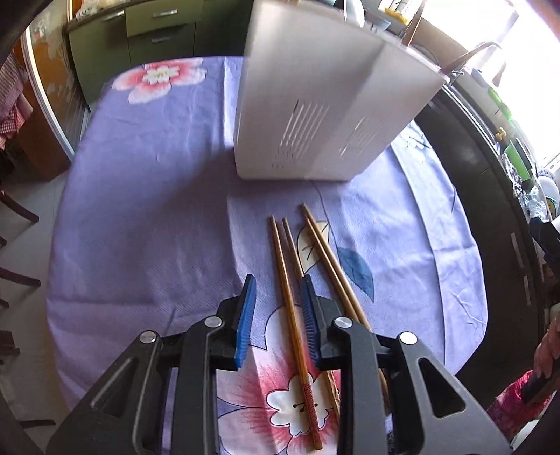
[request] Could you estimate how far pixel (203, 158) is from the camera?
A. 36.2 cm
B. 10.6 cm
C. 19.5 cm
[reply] C
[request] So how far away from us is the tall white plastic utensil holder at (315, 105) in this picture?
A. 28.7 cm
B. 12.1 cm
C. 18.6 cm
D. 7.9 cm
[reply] B
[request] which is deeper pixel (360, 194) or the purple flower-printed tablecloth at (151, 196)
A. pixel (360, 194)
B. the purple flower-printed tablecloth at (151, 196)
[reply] A
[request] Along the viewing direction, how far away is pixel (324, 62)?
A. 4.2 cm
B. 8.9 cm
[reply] B
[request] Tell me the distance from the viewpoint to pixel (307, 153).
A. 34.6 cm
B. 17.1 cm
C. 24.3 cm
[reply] B
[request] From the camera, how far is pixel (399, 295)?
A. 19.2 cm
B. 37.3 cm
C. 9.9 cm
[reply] A
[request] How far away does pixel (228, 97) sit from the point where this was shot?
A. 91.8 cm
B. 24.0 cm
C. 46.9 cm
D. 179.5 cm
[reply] B
